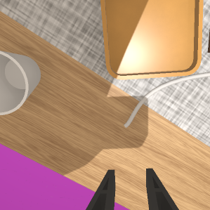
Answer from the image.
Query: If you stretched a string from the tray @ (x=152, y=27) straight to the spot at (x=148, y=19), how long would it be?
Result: around 1.2 cm
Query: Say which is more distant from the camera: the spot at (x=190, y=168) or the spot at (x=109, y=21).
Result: the spot at (x=190, y=168)
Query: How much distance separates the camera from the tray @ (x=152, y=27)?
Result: around 33.2 cm
